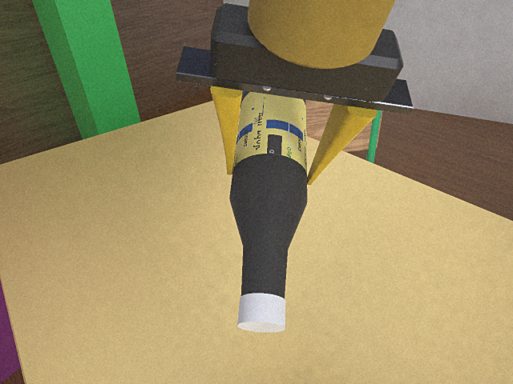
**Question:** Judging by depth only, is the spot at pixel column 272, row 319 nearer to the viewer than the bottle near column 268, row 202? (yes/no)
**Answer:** yes

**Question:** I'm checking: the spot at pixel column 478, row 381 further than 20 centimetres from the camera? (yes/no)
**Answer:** yes

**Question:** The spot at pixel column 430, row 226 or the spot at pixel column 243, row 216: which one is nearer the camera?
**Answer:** the spot at pixel column 243, row 216

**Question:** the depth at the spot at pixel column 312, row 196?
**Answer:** 61.0 centimetres

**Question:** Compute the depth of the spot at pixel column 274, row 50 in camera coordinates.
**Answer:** 15.5 centimetres

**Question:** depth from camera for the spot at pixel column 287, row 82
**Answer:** 18.2 centimetres

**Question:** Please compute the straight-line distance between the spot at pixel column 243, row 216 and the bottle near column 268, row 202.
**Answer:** 2.1 centimetres

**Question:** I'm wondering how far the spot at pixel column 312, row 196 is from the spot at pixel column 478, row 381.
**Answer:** 34.5 centimetres

